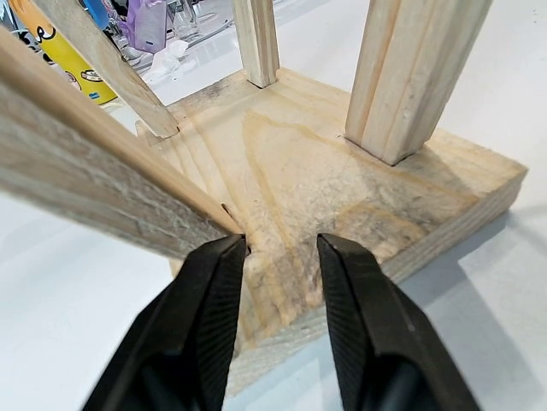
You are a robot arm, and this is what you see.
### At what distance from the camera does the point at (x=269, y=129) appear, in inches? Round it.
7 inches

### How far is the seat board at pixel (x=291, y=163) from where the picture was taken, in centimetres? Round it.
14 centimetres

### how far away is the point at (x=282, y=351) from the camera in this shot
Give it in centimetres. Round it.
10 centimetres

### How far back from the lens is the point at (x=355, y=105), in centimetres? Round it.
13 centimetres

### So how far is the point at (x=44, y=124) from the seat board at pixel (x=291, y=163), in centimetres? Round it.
10 centimetres

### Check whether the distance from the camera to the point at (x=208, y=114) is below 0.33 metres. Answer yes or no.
Yes

